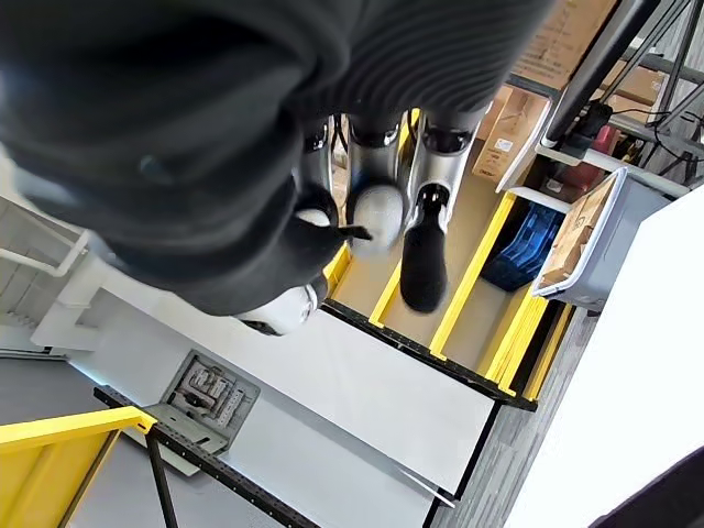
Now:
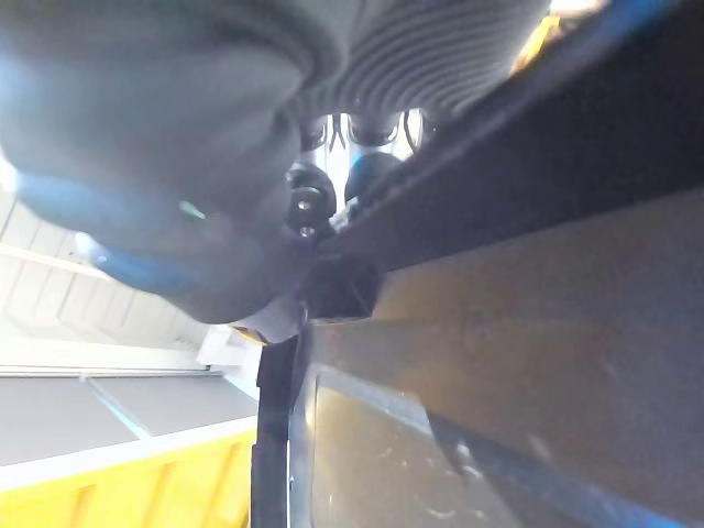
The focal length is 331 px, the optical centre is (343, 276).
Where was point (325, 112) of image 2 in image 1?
on the gripper
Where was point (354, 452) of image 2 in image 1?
out of view
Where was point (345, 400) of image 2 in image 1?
out of view
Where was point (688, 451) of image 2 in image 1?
out of view
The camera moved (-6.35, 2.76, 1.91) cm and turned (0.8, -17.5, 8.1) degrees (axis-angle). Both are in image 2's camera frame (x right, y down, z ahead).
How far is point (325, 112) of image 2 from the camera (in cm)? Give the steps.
Same point in image 1: it moves with the camera, so can't triangulate
Depth ≈ 7.1 cm
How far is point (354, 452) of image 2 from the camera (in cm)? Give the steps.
Same point in image 1: out of view, so can't triangulate
Depth ≈ 9.2 cm
